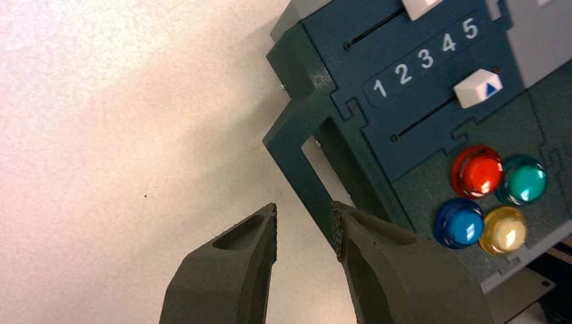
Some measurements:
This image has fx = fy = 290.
What's the range from the camera to pixel (550, 111)? A rough figure will do. Answer in a sentence.
Answer: The camera depth at pixel (550, 111) is 176 millimeters.
What is the range offset of pixel (251, 62) behind pixel (298, 143)? A rough figure will do. Answer in a sentence.
Answer: The distance from the camera to pixel (251, 62) exceeds that to pixel (298, 143) by 72 millimeters.
Estimate the camera's range to pixel (424, 186). A rough figure will do. Answer in a sentence.
Answer: From where the picture was taken, pixel (424, 186) is about 170 millimeters away.
How far off is the teal handle bar seen at (297, 142) from whoever took this picture? A rough figure will do. Answer in a sentence.
Answer: The teal handle bar seen at (297, 142) sits 151 millimeters from the camera.
Depth reading at pixel (523, 79)? A rough figure will do. Answer in a sentence.
Answer: The depth of pixel (523, 79) is 168 millimeters.
